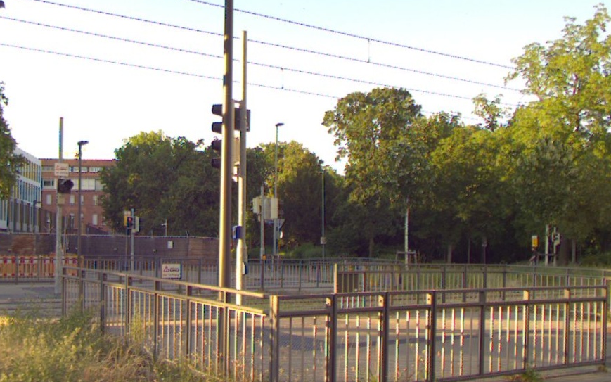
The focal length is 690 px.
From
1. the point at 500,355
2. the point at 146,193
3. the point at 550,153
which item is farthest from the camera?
the point at 146,193

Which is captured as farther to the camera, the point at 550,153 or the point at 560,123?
the point at 560,123

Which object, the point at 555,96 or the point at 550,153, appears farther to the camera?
the point at 555,96

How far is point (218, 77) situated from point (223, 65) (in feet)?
0.60

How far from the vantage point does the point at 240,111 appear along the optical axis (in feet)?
35.9

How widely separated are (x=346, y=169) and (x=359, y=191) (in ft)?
6.89

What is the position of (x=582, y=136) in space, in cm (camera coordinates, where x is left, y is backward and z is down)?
(-2422, -6821, -460)

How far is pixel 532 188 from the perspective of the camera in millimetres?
34244

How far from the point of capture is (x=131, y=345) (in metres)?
7.35

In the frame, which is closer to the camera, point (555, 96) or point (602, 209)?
point (602, 209)

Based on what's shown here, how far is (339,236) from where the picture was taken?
6423cm

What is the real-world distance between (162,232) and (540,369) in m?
38.1

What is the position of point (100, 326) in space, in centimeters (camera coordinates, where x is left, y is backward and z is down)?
(257, -831, 163)

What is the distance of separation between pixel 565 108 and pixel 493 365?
201 feet

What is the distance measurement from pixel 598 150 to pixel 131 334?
6350 centimetres

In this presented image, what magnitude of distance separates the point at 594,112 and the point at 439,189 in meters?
13.8

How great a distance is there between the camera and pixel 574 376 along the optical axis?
781cm

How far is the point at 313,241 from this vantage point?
71.0 meters

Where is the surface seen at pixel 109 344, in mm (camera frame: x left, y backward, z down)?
(2119, -7190, 1590)

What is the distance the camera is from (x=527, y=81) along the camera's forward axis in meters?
73.1

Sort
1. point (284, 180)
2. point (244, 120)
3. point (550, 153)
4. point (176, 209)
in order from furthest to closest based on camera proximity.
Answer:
point (284, 180)
point (176, 209)
point (550, 153)
point (244, 120)

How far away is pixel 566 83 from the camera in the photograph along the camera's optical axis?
6444 cm

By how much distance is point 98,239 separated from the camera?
140 feet
